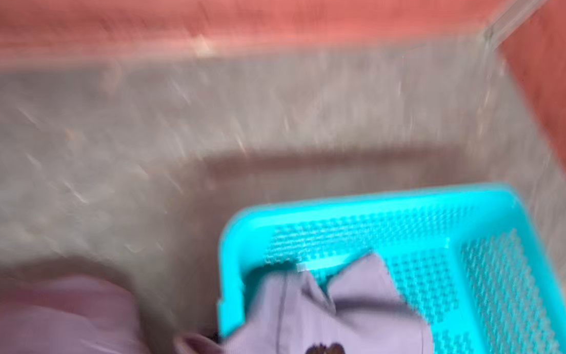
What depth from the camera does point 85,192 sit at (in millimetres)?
368

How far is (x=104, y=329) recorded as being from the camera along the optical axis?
283 millimetres

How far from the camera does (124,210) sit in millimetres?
371

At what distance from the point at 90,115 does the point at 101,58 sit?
2.82 inches

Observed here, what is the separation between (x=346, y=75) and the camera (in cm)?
51.2

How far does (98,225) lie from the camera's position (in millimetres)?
360

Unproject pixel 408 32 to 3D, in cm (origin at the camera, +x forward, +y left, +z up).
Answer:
(58.7, -22.6, 24.2)

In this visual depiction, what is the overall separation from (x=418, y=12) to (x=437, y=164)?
10.22 inches

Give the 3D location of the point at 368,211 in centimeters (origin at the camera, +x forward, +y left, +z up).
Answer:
(33.8, -8.7, -3.2)

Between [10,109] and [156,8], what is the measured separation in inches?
6.92

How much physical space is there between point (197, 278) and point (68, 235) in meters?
0.122

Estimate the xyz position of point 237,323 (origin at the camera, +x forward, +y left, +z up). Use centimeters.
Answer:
(26.6, 3.2, -10.2)

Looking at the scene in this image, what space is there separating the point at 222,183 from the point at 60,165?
15.5cm

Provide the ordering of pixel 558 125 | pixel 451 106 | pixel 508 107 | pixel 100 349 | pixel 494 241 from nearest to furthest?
pixel 100 349, pixel 494 241, pixel 451 106, pixel 508 107, pixel 558 125

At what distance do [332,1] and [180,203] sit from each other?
0.332 m

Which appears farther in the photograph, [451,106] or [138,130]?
[451,106]

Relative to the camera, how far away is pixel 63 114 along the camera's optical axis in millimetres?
390

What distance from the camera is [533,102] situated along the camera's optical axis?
26.56 inches

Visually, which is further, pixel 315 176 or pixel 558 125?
pixel 558 125

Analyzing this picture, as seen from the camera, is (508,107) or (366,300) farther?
(508,107)

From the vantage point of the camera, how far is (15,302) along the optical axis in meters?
0.289

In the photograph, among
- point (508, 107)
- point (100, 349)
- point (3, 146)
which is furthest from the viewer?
point (508, 107)

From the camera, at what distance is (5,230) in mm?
341
